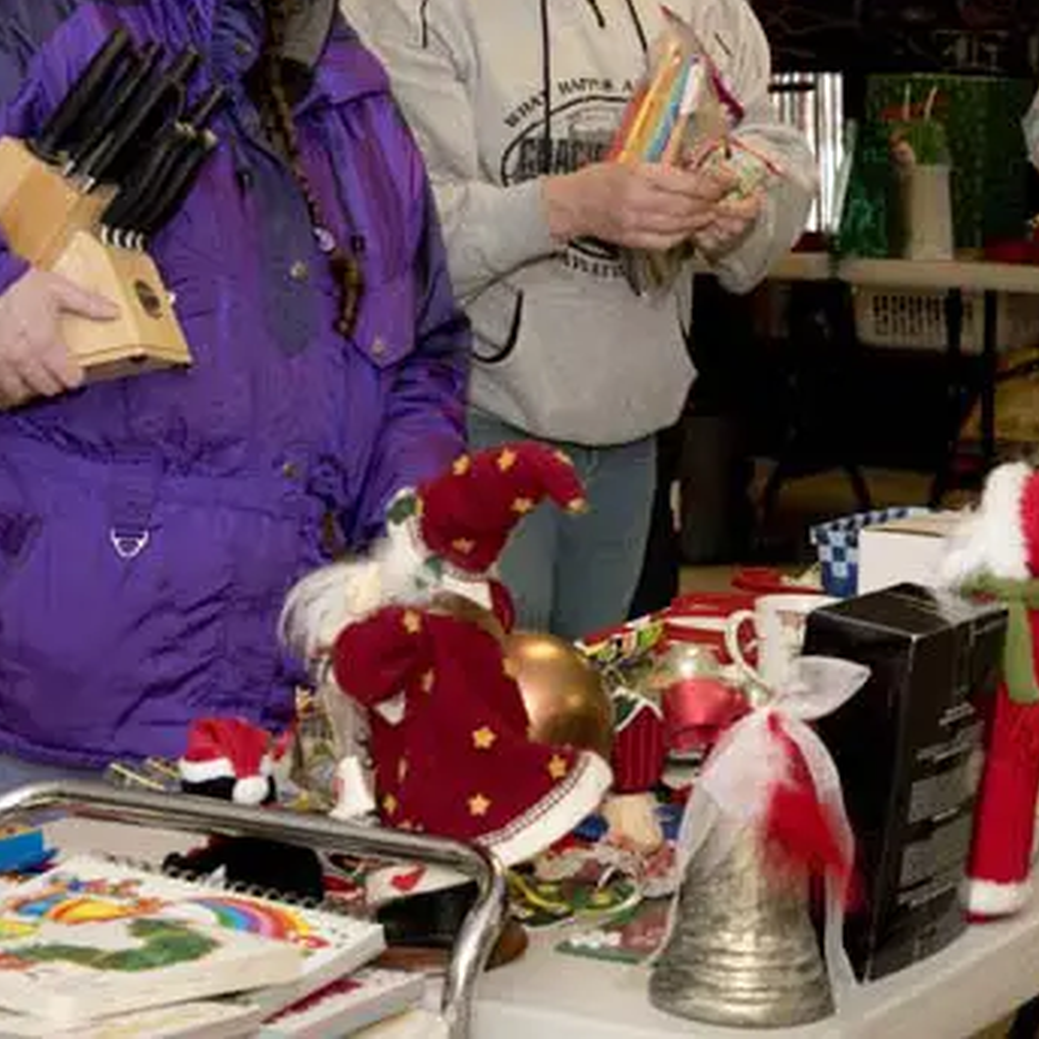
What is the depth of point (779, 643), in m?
2.289
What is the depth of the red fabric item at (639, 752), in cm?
213.9
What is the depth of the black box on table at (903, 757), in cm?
181.2
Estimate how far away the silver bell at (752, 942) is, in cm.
173.8
